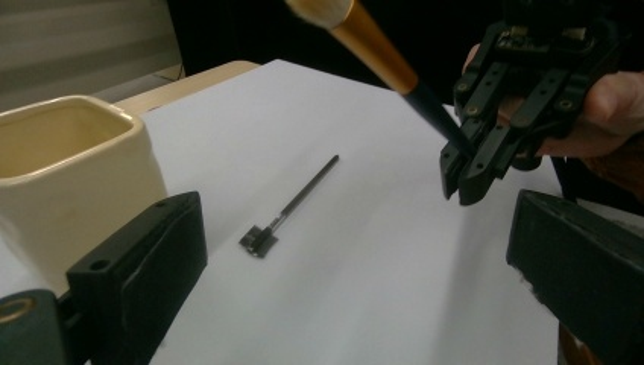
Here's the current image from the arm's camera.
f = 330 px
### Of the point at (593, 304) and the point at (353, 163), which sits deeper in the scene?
That's the point at (353, 163).

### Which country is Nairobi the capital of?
Nairobi is the capital of Kenya.

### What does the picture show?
A black gripper holds a brush with an orange-brown metallic band over a white surface, with a cream container and a slim dark tool nearby.

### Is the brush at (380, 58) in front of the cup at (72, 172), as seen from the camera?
yes

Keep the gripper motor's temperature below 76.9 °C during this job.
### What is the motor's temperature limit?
The motor must stay below 76.9 °C.

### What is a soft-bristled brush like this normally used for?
It is normally used for applying makeup or powder.

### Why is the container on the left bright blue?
It isn't blue; it's cream.

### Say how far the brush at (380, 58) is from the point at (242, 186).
Approximately 27.0 cm.

